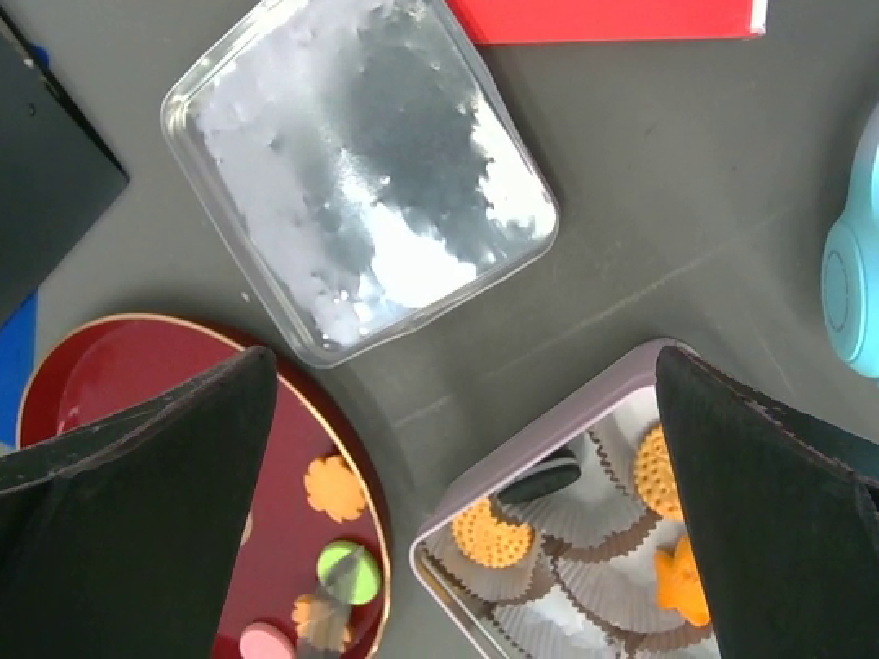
Operator: A caption banner slides in from one edge of the photo. From which edge, bottom or top, must it come to cover the pink round cookie at (269, 635) before the round orange cookie at (330, 483)?
Robot: bottom
Operator: Where would the pink round cookie at (269, 635) land, top or bottom, once the image is given a quarter-turn clockwise?
Robot: top
Operator: Where would the pink round cookie at (269, 635) land, bottom or top, once the image is given a quarter-turn counterclockwise?
Robot: bottom
Operator: In a coordinate system for this image where y increases upward, would the round orange cookie at (330, 483) get a higher y value than the pink round cookie at (269, 635)?
Robot: yes
